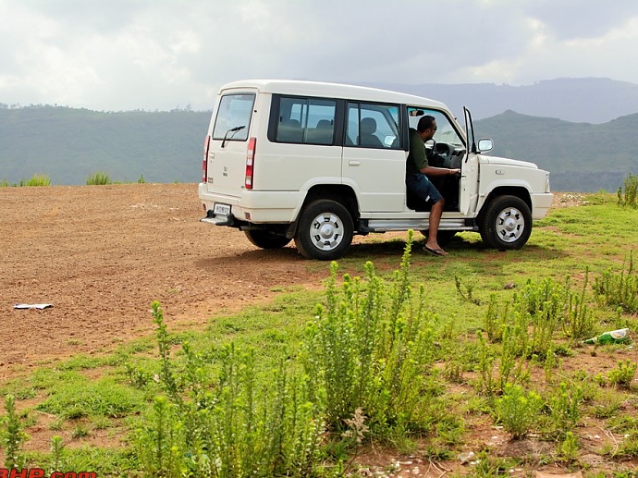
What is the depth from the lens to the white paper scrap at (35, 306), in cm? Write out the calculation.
Opposite edges: (13, 306), (52, 306)
True size across the line of sight ≈ 39.4 cm
Size in pixels = 52 - 13 = 39 px
Focal length ≈ 780 px
Depth = focal length · true size / size in pixels = 780 · 39.4 / 39 = 788.0 cm
